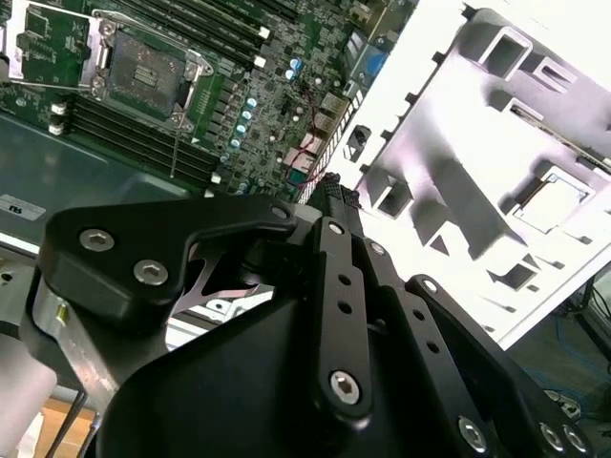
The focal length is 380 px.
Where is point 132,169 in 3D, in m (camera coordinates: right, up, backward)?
(-0.169, 0.057, -0.371)

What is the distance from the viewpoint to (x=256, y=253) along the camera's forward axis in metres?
0.107

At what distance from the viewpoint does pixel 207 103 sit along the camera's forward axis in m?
0.336

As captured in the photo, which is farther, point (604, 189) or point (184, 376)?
point (604, 189)

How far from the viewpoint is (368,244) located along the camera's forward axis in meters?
0.125

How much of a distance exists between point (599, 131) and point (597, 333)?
38.59 inches

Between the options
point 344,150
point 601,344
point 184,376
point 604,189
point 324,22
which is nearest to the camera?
point 184,376

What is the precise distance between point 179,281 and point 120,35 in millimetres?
312

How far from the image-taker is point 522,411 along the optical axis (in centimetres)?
8.0

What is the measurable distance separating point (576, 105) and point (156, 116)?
0.380 metres

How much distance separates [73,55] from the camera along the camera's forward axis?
0.320 metres

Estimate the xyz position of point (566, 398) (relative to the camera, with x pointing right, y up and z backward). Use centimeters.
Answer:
(129.5, -84.4, -184.4)

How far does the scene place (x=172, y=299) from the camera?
71 mm

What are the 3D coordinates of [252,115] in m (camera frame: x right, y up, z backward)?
(-0.046, 0.100, -0.339)

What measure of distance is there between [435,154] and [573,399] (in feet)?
7.031

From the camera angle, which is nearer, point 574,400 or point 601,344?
point 601,344

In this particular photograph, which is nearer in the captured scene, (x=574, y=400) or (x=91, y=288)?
(x=91, y=288)

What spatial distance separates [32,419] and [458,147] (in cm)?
53.0

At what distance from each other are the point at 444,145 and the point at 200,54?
236 millimetres

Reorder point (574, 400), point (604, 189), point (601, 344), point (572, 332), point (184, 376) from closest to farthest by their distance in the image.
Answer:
point (184, 376) → point (604, 189) → point (601, 344) → point (572, 332) → point (574, 400)

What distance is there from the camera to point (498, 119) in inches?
13.68

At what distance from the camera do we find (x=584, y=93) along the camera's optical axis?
13.07 inches

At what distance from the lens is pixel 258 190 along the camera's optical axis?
0.380 meters
